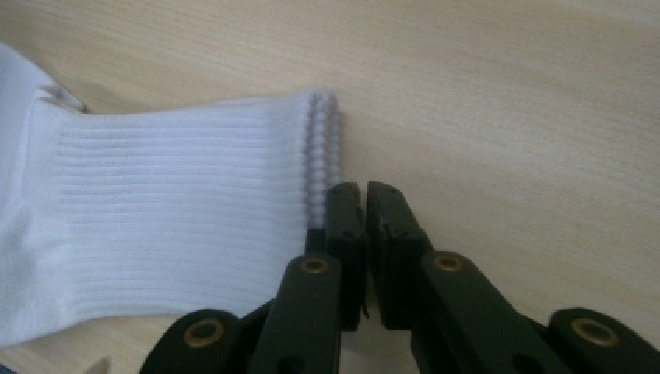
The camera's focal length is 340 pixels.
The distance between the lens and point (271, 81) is 12.4 centimeters.
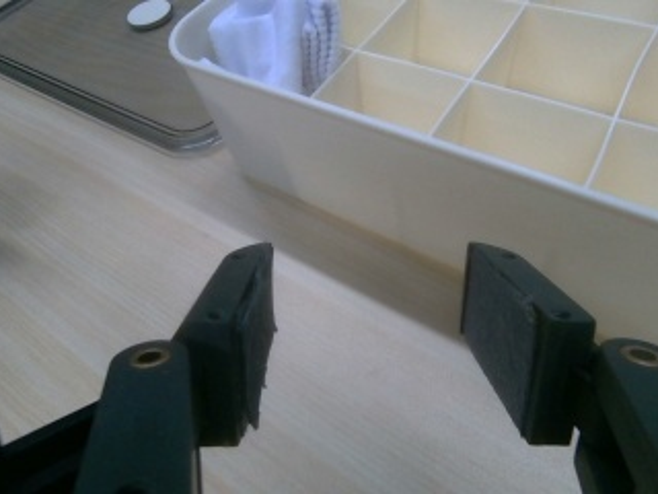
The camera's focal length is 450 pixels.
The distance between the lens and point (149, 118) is 28.4 centimeters.
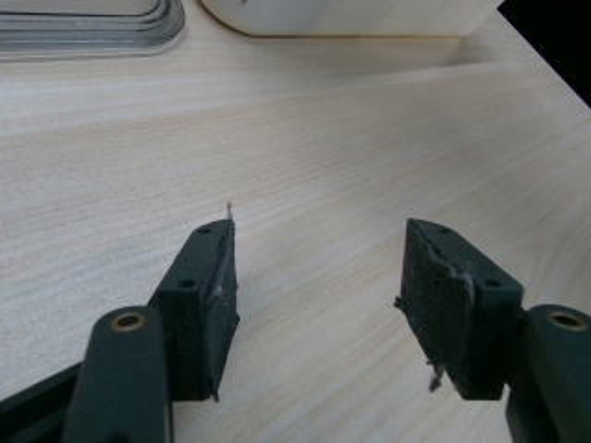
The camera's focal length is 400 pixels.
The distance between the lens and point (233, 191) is 14.8 centimeters.
